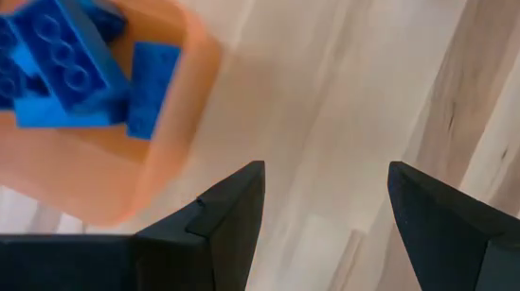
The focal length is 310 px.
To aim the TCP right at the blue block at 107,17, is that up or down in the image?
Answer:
Up
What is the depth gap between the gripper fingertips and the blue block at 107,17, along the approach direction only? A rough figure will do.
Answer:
5 inches
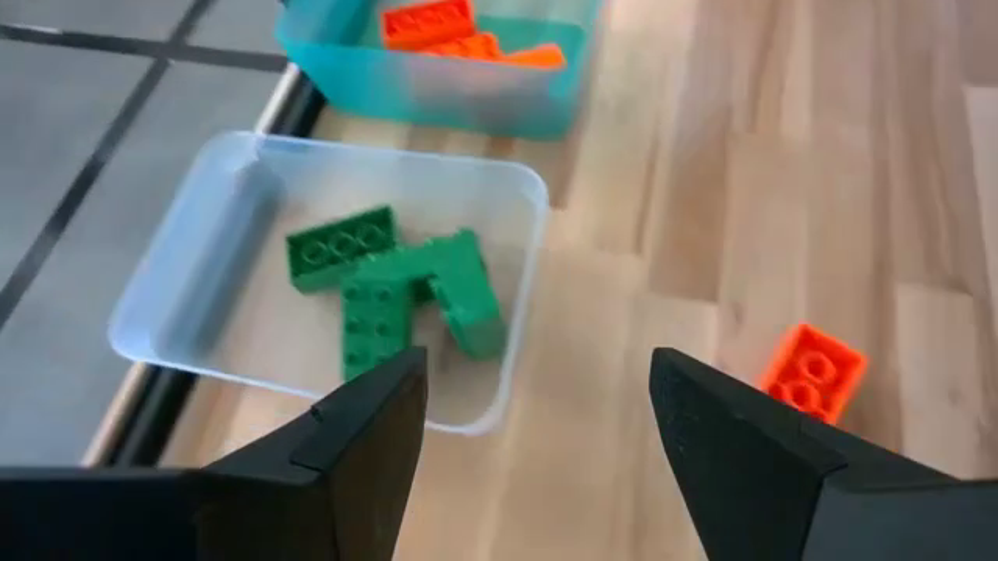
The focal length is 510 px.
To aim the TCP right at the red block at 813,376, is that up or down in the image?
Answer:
Down
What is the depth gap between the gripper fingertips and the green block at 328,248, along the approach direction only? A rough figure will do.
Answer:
7 inches
